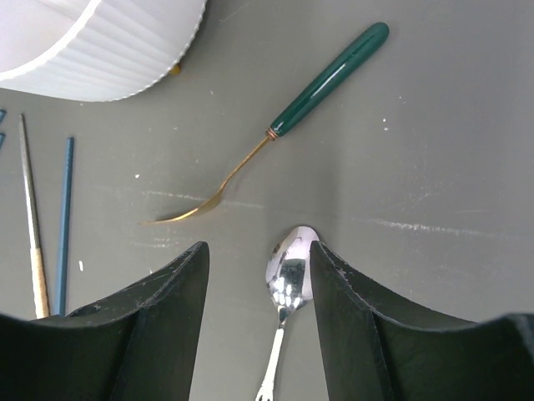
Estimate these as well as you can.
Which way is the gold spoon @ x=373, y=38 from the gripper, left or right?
Right
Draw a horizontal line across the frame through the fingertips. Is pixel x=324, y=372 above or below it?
Below
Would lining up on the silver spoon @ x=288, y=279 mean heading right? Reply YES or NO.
YES
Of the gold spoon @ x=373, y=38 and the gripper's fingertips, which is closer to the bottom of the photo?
The gripper's fingertips
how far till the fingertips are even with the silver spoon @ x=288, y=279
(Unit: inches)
0.7 inches
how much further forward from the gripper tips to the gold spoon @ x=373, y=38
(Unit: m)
0.102 metres
